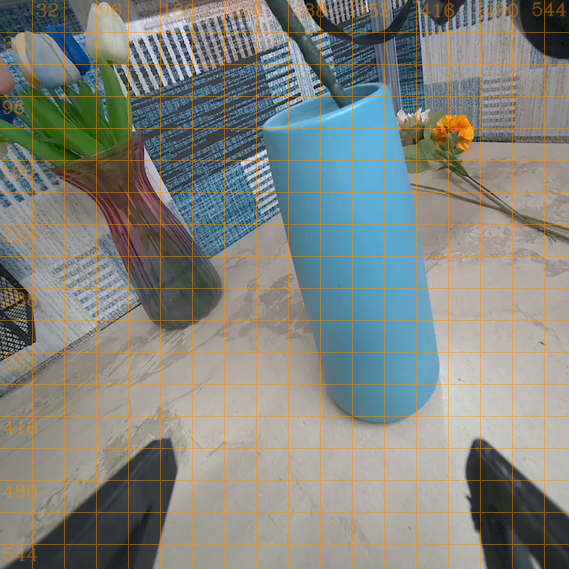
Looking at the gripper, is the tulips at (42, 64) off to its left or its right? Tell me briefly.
That's left.
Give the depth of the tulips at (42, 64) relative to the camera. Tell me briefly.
The tulips at (42, 64) sits about 0.288 m away.
